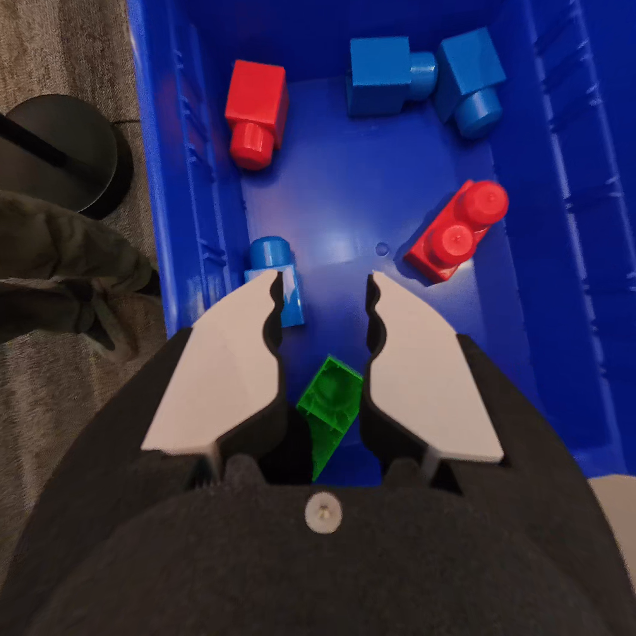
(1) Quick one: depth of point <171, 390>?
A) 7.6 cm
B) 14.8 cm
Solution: A
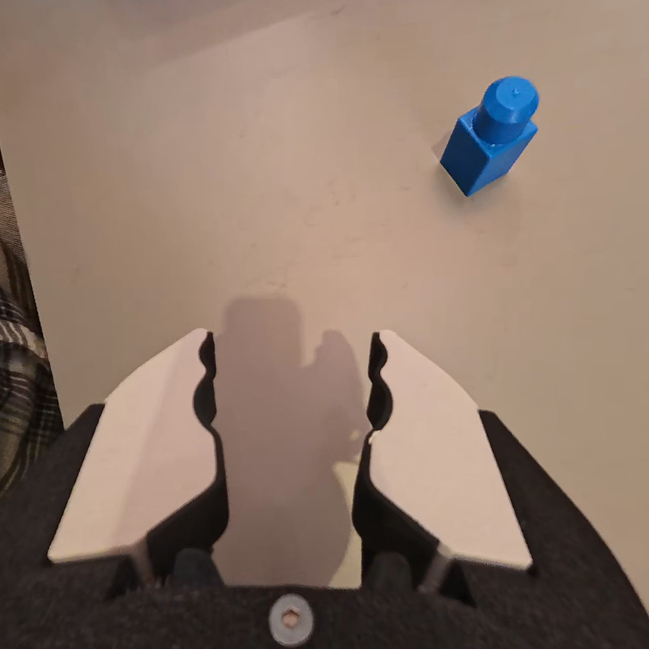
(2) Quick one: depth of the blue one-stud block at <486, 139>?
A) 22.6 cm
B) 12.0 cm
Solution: A
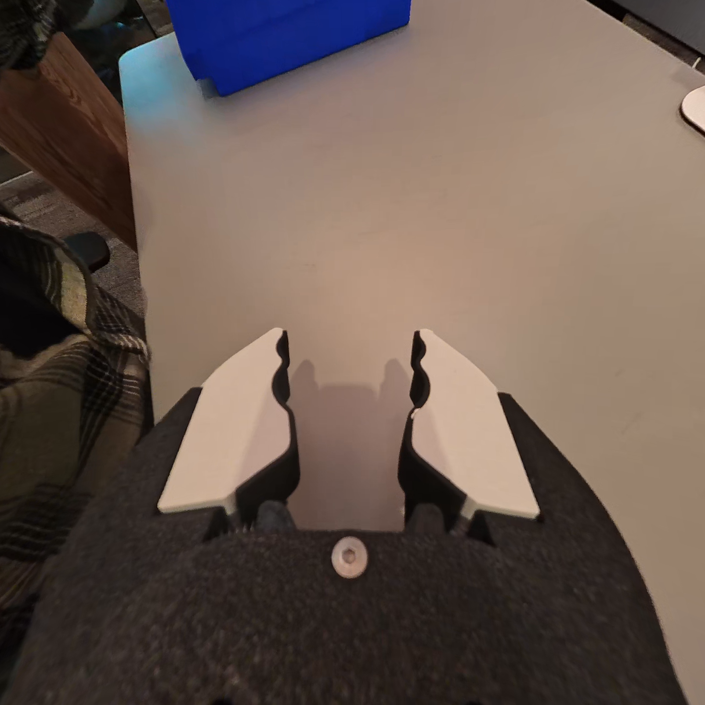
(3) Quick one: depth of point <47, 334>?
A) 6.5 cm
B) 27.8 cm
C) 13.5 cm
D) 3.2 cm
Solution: B
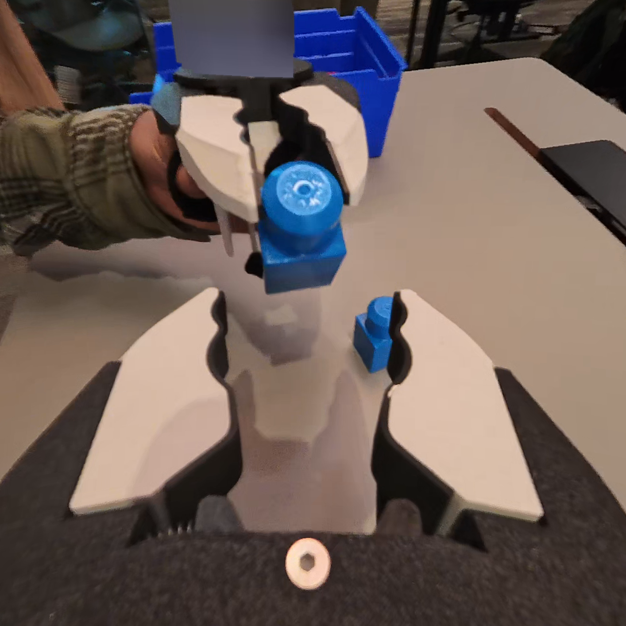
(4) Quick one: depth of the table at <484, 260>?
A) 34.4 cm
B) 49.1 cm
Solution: A
